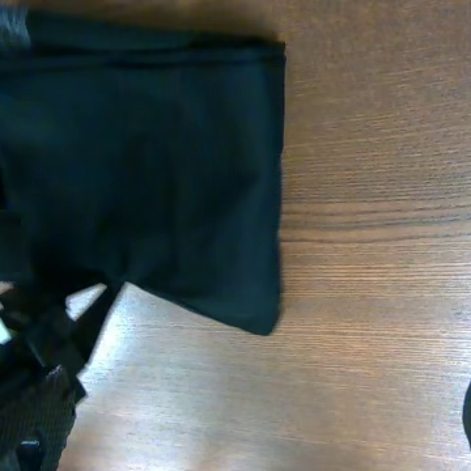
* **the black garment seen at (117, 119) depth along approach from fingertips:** 9 inches
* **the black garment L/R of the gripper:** left
